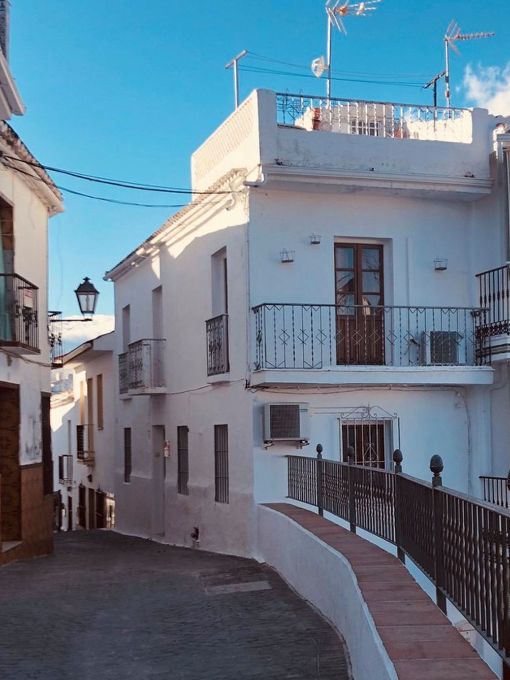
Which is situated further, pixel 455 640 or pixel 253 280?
pixel 253 280

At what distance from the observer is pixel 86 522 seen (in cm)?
2978

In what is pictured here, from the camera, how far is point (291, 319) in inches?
580

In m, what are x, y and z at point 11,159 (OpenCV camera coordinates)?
(-3.73, -2.75, 14.48)

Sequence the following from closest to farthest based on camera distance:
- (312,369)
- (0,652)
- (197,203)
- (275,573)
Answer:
1. (0,652)
2. (275,573)
3. (312,369)
4. (197,203)

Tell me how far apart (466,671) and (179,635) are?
14.4 feet

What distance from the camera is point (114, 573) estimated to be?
1251cm

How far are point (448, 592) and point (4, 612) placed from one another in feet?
18.4

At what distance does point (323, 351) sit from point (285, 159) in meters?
3.18

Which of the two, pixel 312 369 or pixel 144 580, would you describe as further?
pixel 312 369

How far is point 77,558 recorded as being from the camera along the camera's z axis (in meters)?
14.6

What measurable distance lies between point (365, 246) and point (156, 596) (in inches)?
311

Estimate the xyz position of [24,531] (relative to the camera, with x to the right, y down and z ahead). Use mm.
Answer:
(-3775, 3162, 14746)

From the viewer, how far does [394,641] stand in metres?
4.89

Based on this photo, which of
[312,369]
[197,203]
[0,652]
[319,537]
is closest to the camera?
[0,652]

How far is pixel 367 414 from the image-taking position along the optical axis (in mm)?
15057

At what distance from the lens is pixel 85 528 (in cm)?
2836

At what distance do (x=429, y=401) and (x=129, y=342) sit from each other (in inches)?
396

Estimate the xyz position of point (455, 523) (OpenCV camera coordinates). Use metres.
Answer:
(1.24, 1.13, 5.31)

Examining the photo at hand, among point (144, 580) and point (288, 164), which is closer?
point (144, 580)

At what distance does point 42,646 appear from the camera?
7915 millimetres

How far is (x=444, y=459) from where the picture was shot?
1531 centimetres

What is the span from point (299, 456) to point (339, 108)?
245 inches
